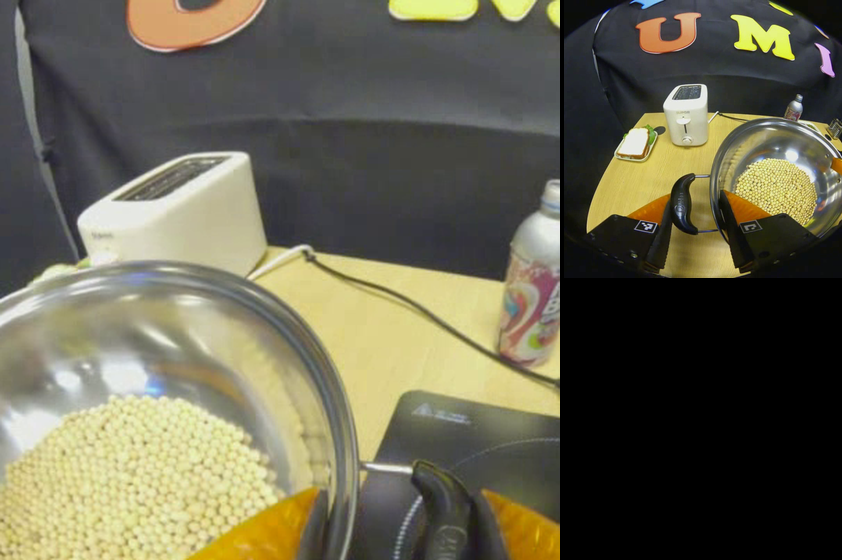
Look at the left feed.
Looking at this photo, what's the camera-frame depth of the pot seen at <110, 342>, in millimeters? 259 millimeters.
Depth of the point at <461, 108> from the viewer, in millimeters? 550 millimeters.
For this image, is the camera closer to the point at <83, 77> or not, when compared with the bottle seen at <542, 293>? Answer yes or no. No.
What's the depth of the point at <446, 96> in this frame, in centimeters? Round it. 55 centimeters.
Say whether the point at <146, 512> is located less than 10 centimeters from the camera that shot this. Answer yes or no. No.
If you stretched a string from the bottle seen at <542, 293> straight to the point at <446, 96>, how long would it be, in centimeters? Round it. 37 centimeters.
